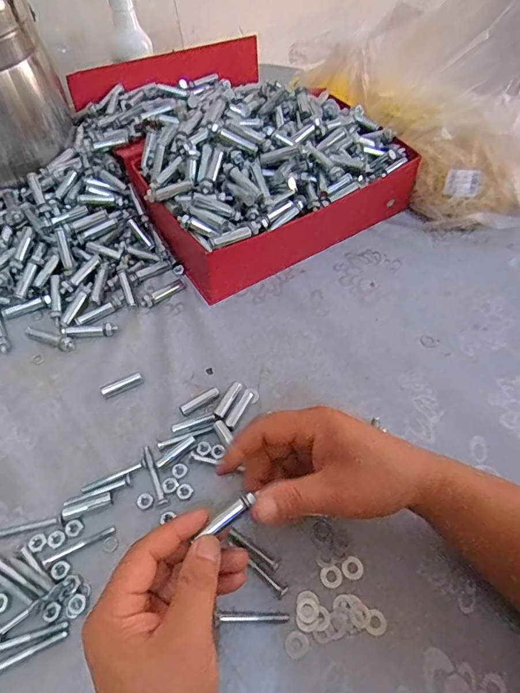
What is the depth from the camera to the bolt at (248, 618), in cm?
33.2
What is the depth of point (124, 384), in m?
0.431
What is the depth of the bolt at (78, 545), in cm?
35.5
